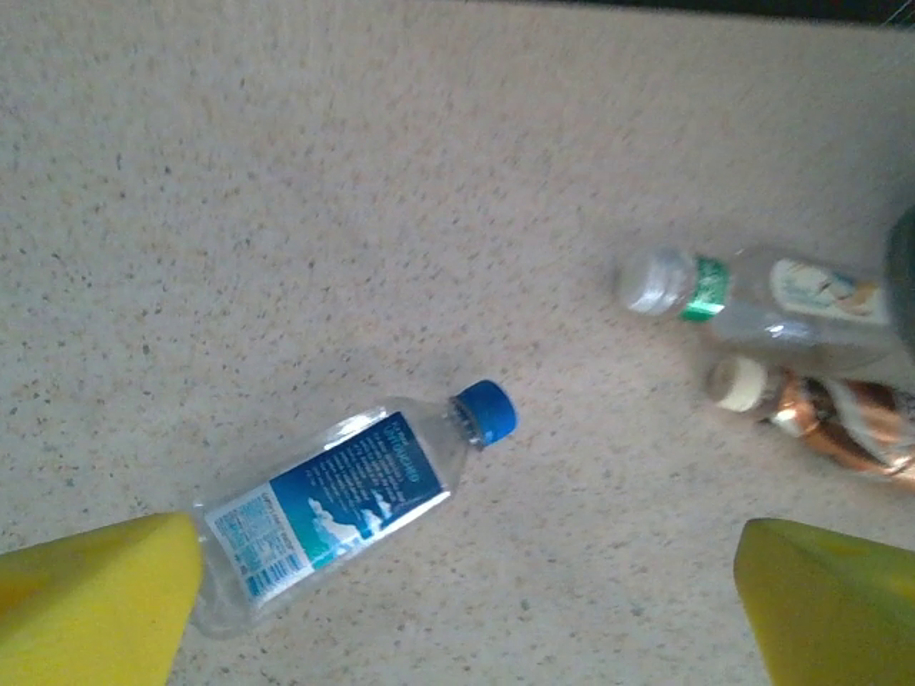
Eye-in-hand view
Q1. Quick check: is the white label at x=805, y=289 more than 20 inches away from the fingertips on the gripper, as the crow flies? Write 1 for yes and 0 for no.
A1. 0

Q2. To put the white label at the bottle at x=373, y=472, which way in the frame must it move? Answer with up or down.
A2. down

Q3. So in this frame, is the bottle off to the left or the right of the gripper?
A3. left

